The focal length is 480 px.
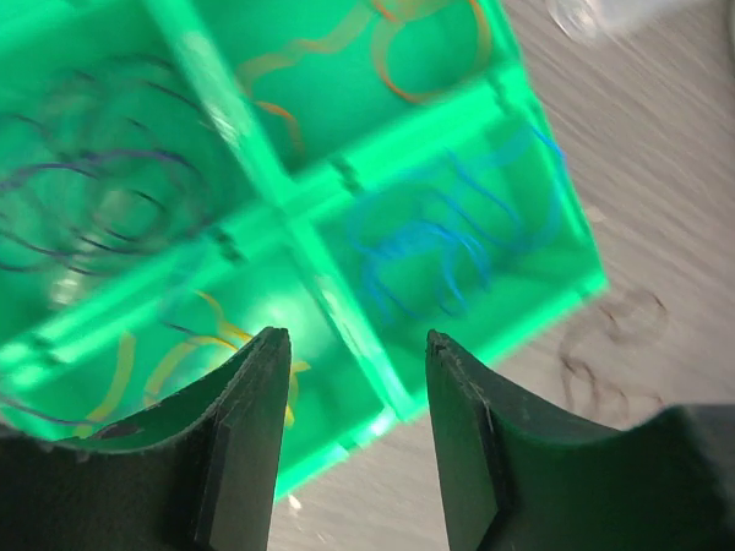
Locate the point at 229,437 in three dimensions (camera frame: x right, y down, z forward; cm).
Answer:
(-2.4, 2.8, 8.2)

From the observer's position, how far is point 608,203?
35.3cm

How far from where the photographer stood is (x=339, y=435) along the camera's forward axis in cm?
24.2

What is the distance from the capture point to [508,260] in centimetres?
33.4

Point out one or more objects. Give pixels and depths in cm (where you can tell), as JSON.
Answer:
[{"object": "purple coil", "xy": [85, 200], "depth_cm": 26.5}, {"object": "blue cable", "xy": [433, 233]}, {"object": "yellow cable", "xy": [121, 367]}]

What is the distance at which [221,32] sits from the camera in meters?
0.269

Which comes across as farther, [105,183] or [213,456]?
[105,183]

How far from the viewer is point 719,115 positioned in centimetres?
36.7

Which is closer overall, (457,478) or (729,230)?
(457,478)

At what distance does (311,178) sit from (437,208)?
0.125m

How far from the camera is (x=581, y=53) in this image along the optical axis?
1.087 ft

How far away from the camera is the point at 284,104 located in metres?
0.283

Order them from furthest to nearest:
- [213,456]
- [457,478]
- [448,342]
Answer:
1. [448,342]
2. [457,478]
3. [213,456]

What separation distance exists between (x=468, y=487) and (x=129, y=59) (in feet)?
0.889

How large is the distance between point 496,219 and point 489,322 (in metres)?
0.087

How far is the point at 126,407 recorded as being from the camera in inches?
11.10

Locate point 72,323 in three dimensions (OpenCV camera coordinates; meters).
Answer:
(-0.125, 0.021, 0.202)

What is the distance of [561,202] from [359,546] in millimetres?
273
